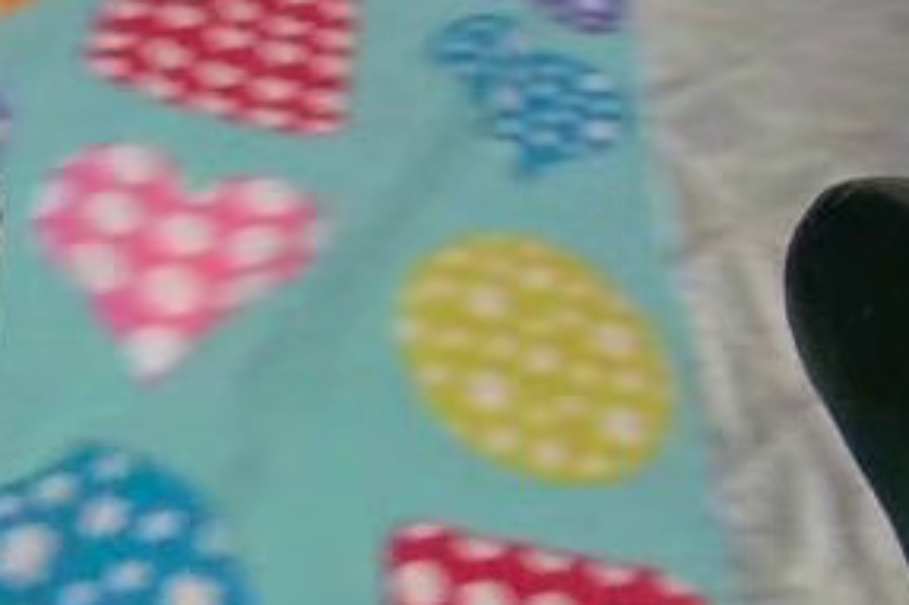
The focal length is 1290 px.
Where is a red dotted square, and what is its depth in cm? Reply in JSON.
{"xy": [213, 30], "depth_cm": 69.3}
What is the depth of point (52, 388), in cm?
49.5
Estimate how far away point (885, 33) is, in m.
0.959
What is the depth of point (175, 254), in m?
0.567
